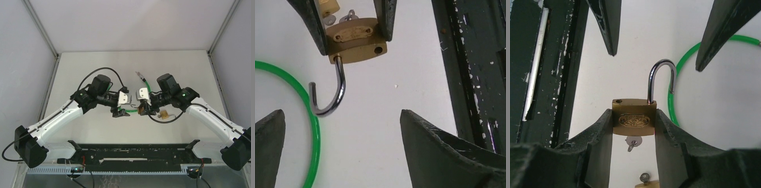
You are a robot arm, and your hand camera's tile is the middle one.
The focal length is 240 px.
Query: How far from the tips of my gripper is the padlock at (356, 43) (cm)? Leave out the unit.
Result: 4.6
